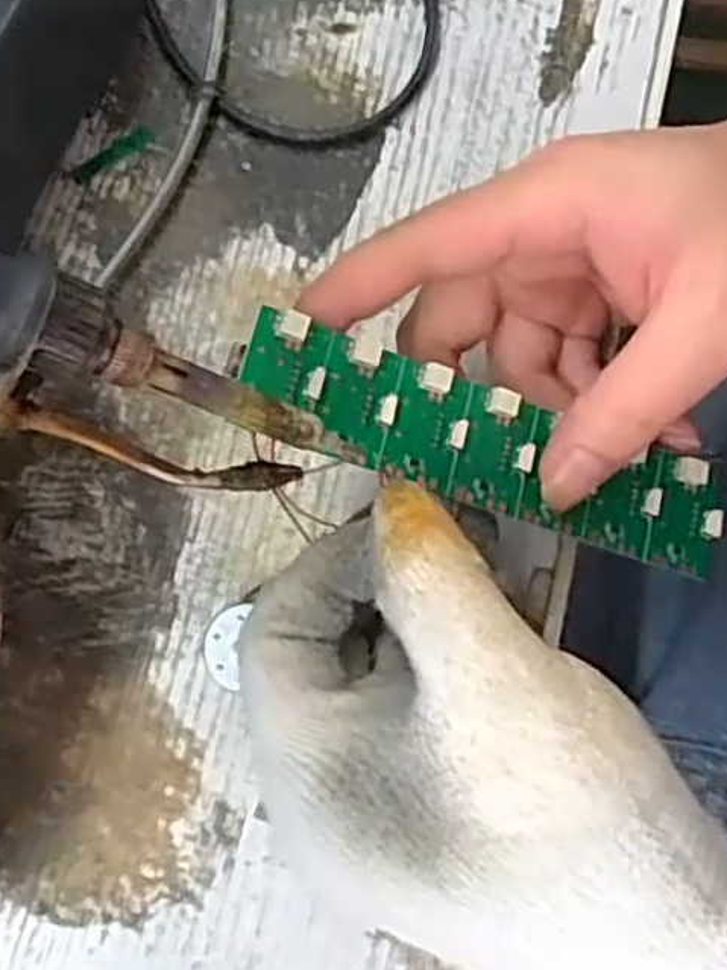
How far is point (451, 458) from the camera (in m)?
0.250
